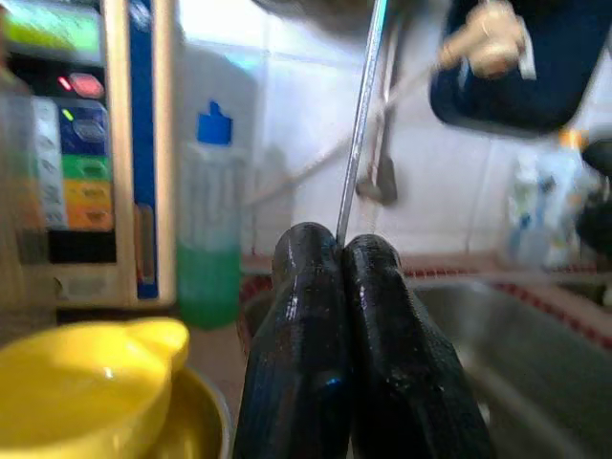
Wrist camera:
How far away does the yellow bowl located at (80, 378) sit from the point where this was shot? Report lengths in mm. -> 234 mm
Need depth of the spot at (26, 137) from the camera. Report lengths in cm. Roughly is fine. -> 27 cm
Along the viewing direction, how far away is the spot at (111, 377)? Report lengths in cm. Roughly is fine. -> 24 cm
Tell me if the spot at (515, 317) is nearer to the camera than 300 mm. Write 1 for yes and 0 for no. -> 0
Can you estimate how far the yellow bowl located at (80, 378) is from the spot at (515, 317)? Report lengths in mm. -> 530 mm
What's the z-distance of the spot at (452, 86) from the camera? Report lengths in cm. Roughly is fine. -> 53 cm
